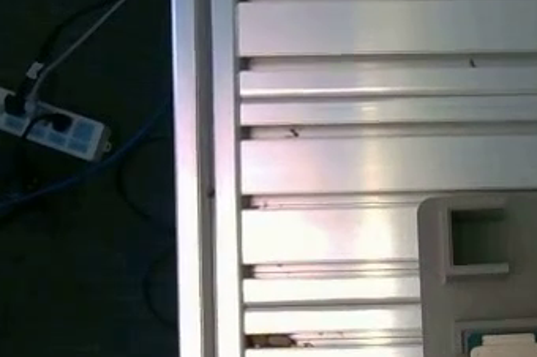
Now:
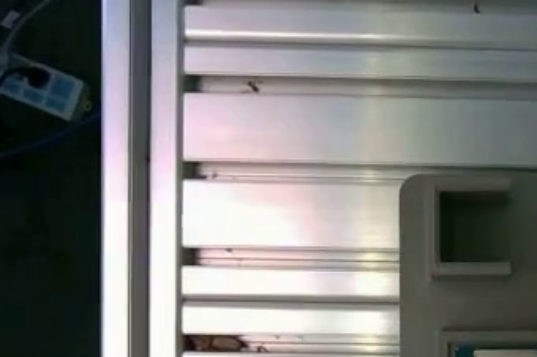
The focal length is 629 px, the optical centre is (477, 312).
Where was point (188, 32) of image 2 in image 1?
[243, 92]
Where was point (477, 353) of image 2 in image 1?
[485, 338]
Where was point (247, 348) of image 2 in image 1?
[296, 344]
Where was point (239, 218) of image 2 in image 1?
[288, 239]
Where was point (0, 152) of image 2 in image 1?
[27, 193]
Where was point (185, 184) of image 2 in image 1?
[243, 213]
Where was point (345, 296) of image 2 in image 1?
[375, 298]
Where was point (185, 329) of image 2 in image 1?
[247, 330]
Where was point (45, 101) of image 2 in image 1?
[67, 144]
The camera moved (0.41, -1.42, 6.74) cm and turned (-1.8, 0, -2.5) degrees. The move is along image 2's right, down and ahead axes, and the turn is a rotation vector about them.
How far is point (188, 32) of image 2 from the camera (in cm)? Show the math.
Same point in image 1: (243, 92)
Lens distortion: small
With the camera's turn undone = (243, 92) rotated by (1.8, 0, 2.5) degrees = (251, 59)
Disparity in x = 251 - 188 = 63 px
Pixels from centre = 251 - 477 = -226 px
Depth = (focal length · move right - pixels from centre · move ahead) / disparity = (629 · 0.41 - (-226) · 6.74) / 63 = (257.89 - (-1523.24)) / 63 = 1781.13 / 63 = 28.3 cm
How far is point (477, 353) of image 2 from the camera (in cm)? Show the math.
Same point in image 1: (485, 338)
Lens distortion: small
With the camera's turn undone = (485, 338) rotated by (1.8, 0, 2.5) degrees = (484, 319)
Disparity in y = 319 - 353 = -34 px
Pixels from centre = 319 - 312 = 7 px
Depth = (focal length · move down - pixels from centre · move ahead) / disparity = (629 · (-1.42) - 7 · 6.74) / (-34) = (-893.18 - 47.18) / (-34) = -940.36 / (-34) = 27.7 cm
